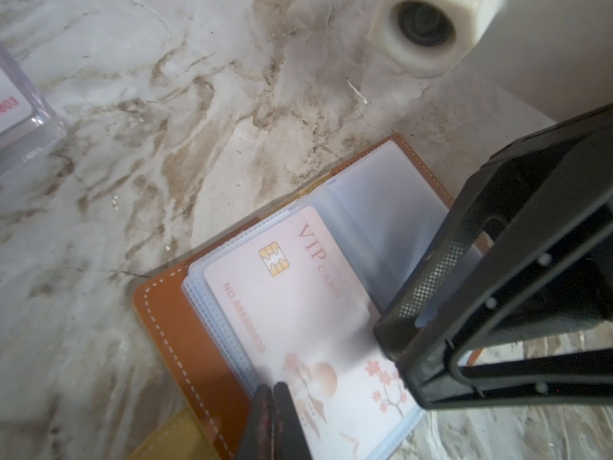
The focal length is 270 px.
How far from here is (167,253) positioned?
0.345 feet

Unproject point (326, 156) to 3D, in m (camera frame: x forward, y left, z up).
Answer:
(0.150, -0.010, 0.035)

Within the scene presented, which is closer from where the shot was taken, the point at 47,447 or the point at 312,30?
the point at 47,447

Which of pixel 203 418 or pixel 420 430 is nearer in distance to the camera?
pixel 203 418

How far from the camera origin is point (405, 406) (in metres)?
0.110

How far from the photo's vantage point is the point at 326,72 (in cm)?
17.1

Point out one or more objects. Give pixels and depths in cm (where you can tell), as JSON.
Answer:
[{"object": "clear case", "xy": [43, 119]}, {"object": "table", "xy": [138, 114], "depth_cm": 12.0}, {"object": "card holder", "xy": [176, 327], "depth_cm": 9.2}, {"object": "pale pink card", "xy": [292, 293], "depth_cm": 10.7}]

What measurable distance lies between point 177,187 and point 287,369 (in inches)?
3.28

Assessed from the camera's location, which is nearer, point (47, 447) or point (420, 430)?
point (47, 447)

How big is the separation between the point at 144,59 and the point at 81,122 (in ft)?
0.143

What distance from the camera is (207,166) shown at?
12.4 cm

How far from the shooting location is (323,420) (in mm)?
98

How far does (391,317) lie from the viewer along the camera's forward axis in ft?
0.361

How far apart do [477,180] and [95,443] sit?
6.48 inches

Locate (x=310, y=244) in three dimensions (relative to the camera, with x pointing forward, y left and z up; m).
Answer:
(0.117, -0.001, -0.006)

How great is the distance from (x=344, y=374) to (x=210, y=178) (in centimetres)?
9.5

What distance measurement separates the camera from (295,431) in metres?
0.070

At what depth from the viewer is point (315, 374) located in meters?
0.101
